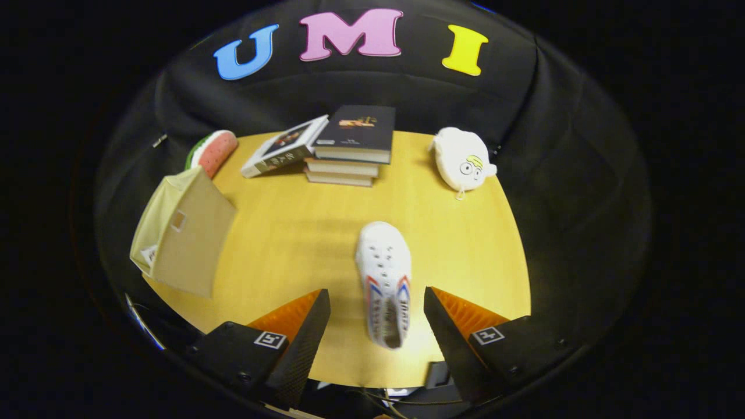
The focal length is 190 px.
**If you rotated this photo by 180 degrees, would the white shoe be the lower of the two, compared with the white plush toy?**
no

**Suppose the gripper picks items starting from the bottom of the frame and working up. Which of the white plush toy or the white shoe does it pick first?**
the white shoe

